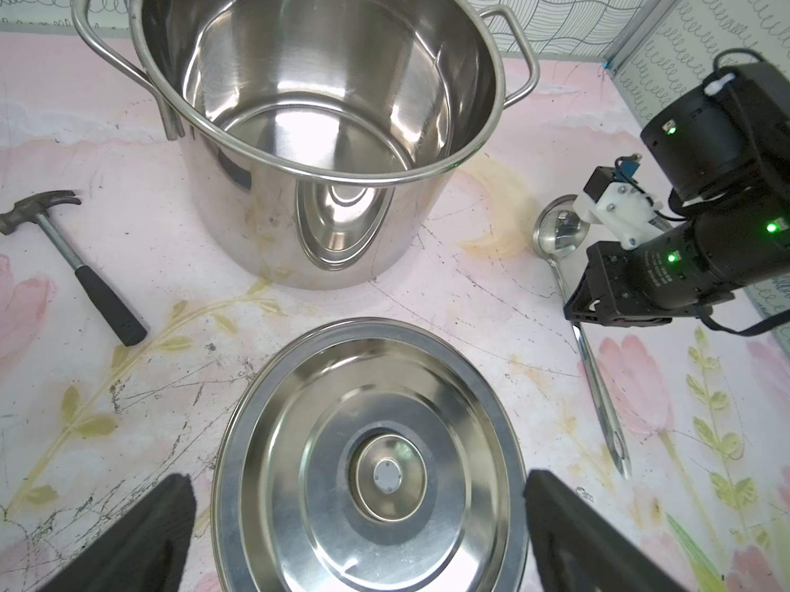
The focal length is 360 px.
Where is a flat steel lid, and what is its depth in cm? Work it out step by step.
Position in the image: (379, 464)
Edges: (217, 467), (522, 467)
Span in pixels = 522 − 217 = 305 px
Physical span ≈ 26.4 cm
Distance = focal length × physical span ÷ span in pixels = 360 × 26.4 ÷ 305 = 31.2 cm
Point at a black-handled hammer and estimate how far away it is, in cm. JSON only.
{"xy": [70, 255], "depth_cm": 31.3}
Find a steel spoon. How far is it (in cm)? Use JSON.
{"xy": [594, 388], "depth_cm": 37.6}
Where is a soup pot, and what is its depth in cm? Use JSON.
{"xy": [313, 118], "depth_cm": 44.1}
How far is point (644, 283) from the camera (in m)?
0.296
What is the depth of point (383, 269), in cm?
36.3
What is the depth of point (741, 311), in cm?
46.5
